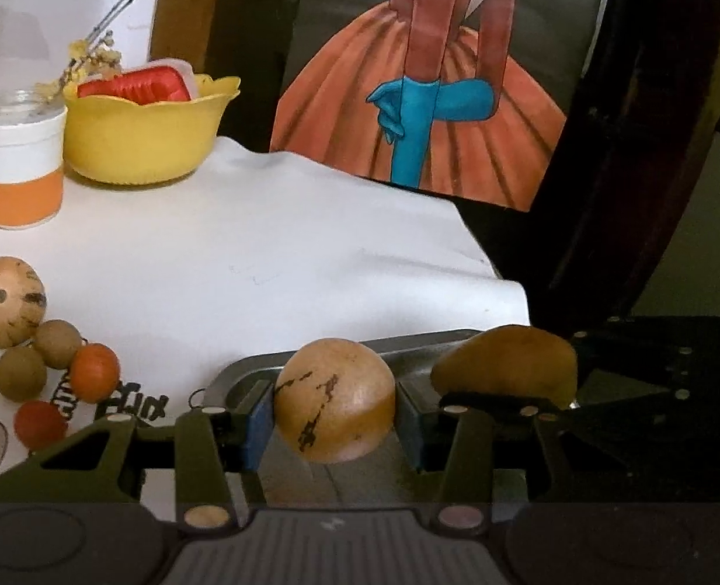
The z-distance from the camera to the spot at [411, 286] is 14 inches.
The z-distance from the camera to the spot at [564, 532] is 2 inches.
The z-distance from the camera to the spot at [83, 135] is 12 inches.
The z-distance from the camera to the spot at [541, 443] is 3 inches.
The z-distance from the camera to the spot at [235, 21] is 23 inches.
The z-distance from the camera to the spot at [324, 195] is 19 inches.
